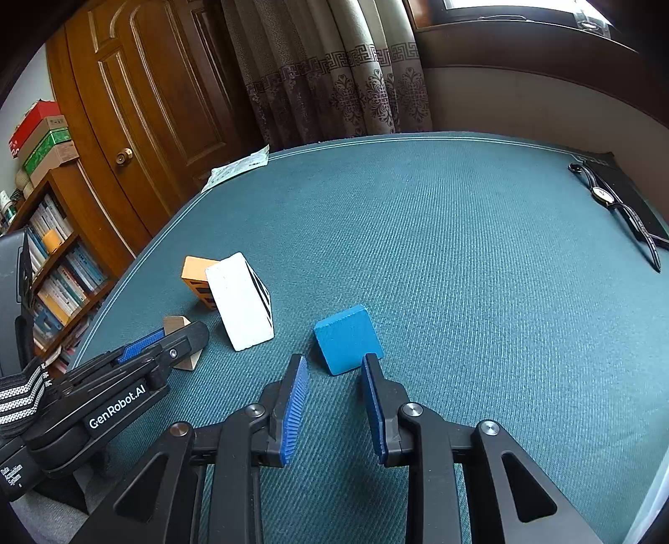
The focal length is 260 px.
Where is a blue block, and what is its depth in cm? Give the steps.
Position in the image: (347, 335)
Opposite edges: (337, 313), (358, 366)
Apparent size = √((358 - 337)² + (366 - 313)²) = 57 px
Real size ≈ 3.0 cm
Distance = focal length · real size / apparent size = 260 · 3.0 / 57 = 13.7 cm
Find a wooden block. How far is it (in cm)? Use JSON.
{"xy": [172, 324], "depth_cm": 15.6}
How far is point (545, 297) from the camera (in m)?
0.120
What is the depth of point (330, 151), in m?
0.363
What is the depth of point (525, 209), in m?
0.171
